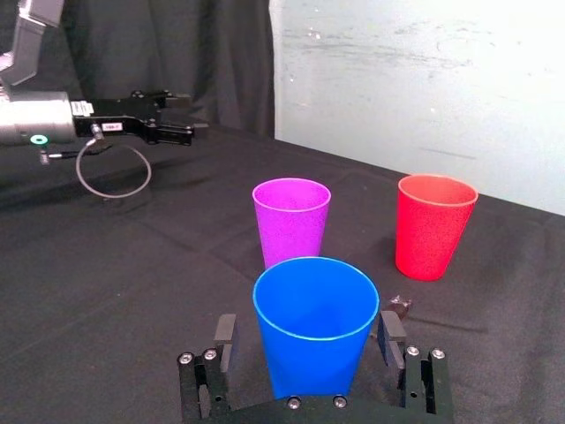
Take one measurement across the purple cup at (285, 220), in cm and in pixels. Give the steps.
Physical span ≈ 5.6 cm
Endpoints: (258, 226), (326, 213)
Apparent span = √((326 - 258)² + (226 - 213)²) = 69 px
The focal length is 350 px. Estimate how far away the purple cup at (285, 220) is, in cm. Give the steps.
Depth = focal length × physical span / apparent span = 350 × 5.6 / 69 = 28.4 cm
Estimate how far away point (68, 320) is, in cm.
26.9
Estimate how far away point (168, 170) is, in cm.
54.8
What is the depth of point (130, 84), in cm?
81.9
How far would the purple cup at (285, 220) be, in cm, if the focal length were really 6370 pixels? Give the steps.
Depth = focal length × physical span / apparent span = 6370 × 5.6 / 69 = 517.0 cm
